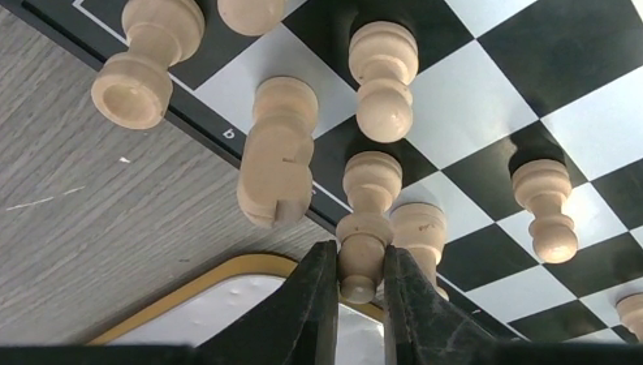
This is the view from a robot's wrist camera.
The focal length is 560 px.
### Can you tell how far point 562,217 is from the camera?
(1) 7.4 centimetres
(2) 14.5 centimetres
2

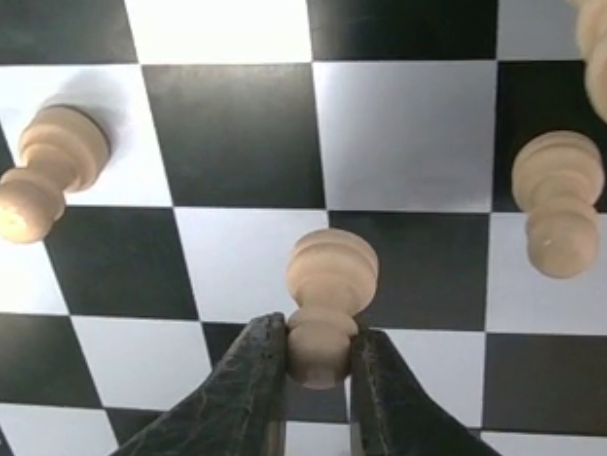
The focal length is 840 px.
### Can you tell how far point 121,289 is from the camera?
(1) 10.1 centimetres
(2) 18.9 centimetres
2

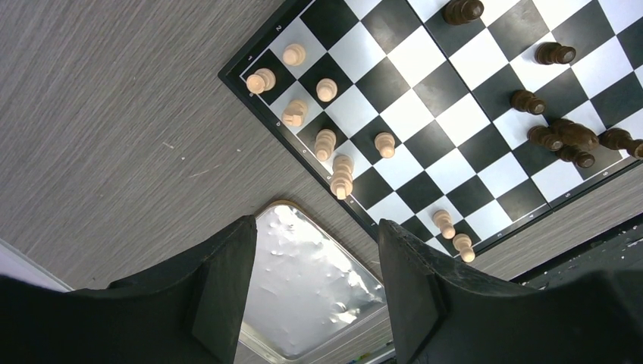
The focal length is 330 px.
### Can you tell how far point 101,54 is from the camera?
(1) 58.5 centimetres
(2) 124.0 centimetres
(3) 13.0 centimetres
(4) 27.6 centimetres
4

